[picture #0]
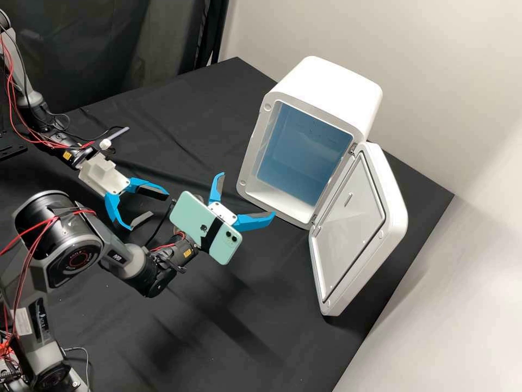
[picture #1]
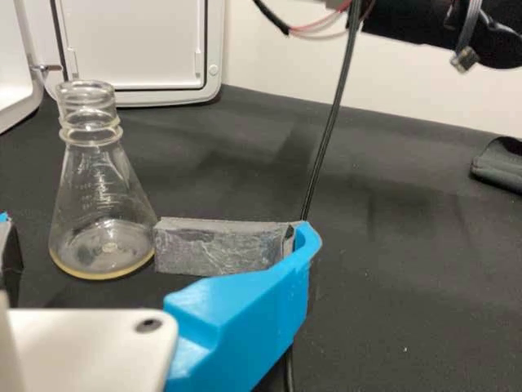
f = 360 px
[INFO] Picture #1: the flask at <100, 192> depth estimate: 0.250 meters
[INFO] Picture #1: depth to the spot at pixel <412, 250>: 0.342 meters
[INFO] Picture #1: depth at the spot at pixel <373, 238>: 0.351 meters
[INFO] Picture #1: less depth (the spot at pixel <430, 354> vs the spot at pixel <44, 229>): the spot at pixel <430, 354>
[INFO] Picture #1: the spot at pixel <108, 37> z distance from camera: 0.527 meters
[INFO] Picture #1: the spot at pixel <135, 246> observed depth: 0.273 meters
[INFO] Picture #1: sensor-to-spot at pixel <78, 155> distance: 0.238 meters
